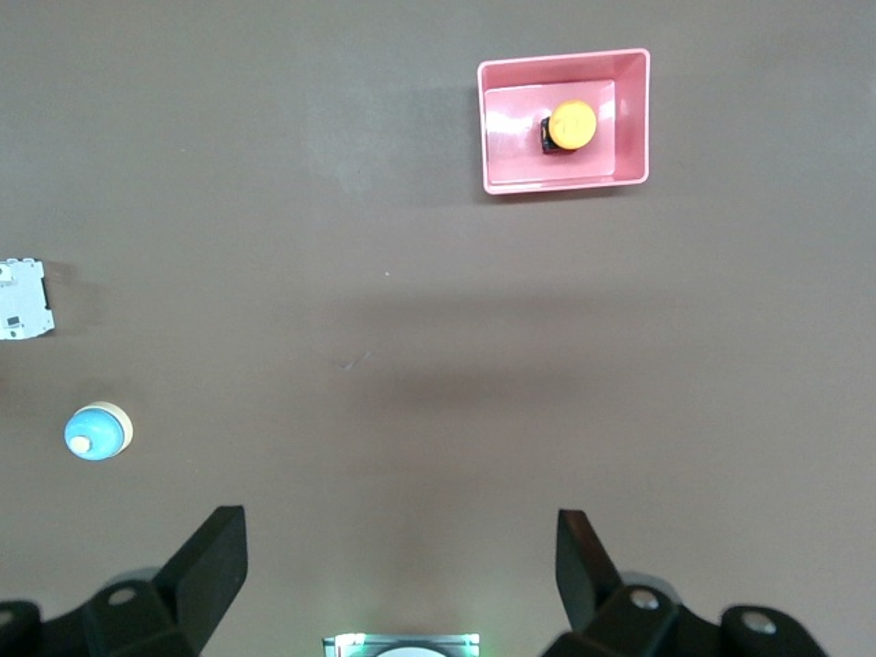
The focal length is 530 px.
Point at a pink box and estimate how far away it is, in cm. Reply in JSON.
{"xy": [522, 89], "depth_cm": 50.8}
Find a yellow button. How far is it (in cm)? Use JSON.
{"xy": [572, 119], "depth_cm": 44.0}
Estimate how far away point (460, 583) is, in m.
0.64
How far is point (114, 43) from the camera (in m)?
0.51
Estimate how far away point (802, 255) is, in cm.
54.4
